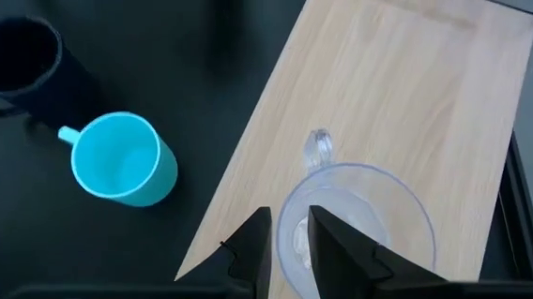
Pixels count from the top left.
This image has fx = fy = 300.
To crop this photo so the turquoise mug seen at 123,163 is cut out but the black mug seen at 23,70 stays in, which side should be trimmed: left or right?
right
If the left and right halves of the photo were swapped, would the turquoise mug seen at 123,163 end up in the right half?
yes
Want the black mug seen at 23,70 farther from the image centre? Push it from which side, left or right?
right
